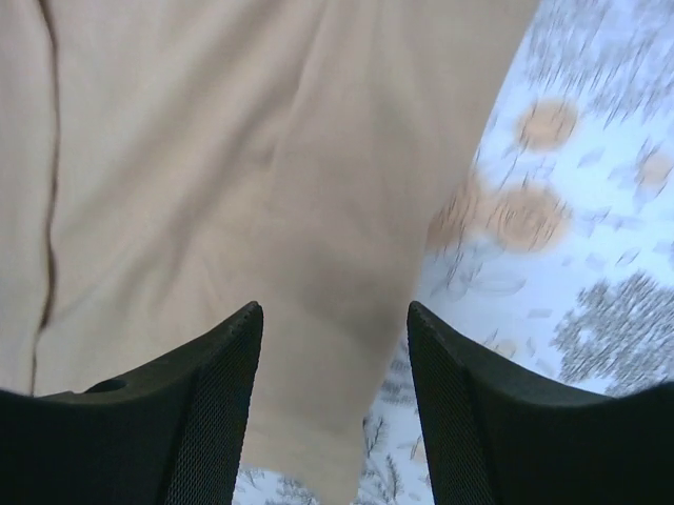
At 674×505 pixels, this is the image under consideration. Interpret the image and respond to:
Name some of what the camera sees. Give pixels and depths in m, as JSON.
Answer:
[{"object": "cloth", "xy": [211, 158], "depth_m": 0.199}]

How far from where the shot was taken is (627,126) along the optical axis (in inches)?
6.36

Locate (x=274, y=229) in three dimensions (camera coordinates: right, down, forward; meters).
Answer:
(-0.031, -0.013, 0.204)

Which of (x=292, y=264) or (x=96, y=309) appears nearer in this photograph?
(x=292, y=264)

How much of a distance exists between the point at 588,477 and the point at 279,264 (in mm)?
172

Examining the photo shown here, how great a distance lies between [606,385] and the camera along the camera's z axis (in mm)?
187

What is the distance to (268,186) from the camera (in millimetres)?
199

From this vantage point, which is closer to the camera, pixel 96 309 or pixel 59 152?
pixel 59 152

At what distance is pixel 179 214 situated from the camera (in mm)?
213

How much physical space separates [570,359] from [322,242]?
12.6 cm

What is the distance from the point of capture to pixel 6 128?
0.729ft

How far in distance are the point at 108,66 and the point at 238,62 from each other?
6.9 cm

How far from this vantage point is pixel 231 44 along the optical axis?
0.186m

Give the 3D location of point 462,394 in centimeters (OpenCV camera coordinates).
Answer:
(2.5, 2.7, 8.2)

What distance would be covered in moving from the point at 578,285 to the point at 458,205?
0.063 m

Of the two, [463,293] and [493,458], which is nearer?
[493,458]

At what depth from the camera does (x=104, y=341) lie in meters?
0.244

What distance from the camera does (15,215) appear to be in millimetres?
237
